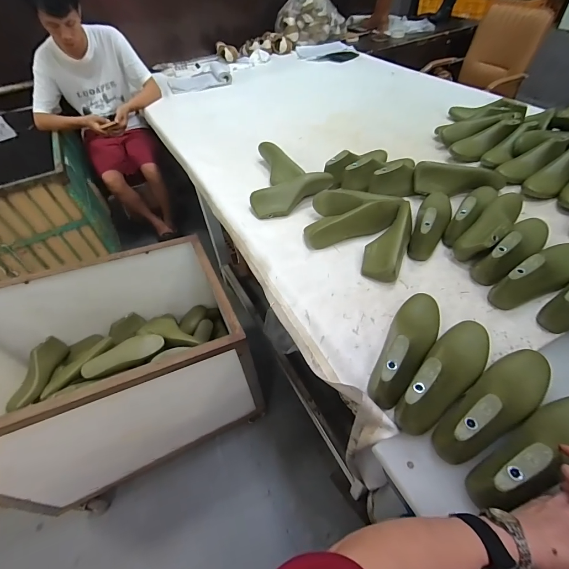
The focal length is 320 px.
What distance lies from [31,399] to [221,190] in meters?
0.918

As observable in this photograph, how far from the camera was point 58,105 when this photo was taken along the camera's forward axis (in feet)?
5.425

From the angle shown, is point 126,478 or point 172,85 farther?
point 172,85

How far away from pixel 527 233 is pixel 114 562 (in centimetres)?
159.4

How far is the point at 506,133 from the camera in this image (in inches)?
41.45

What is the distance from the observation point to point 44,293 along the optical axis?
3.519 feet

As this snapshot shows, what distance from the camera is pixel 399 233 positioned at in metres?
0.745

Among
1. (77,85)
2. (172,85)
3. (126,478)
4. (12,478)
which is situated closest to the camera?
(12,478)

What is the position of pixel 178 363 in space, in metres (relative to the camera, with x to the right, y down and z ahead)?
(-0.265, 0.199, 0.808)

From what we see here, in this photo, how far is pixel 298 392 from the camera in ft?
4.050

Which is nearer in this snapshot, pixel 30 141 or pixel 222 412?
pixel 222 412

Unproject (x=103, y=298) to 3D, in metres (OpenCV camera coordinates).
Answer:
(-0.686, 0.053, 1.219)

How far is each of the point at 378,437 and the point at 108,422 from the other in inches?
42.31

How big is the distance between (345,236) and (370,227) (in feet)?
0.236

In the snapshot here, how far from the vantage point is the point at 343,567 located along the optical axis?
0.861 ft

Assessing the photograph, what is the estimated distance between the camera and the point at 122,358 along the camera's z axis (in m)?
1.113

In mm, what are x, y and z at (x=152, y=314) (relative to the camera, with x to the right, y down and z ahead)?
(-553, 126, 1347)

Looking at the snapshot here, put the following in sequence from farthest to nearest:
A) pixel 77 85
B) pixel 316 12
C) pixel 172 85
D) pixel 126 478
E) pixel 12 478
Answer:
1. pixel 316 12
2. pixel 172 85
3. pixel 77 85
4. pixel 126 478
5. pixel 12 478

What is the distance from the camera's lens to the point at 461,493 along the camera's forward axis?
0.469 meters

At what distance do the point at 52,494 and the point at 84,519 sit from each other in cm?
16.3

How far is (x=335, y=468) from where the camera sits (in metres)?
1.170

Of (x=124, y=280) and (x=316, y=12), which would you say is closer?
(x=124, y=280)

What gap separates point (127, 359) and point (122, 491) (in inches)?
21.22
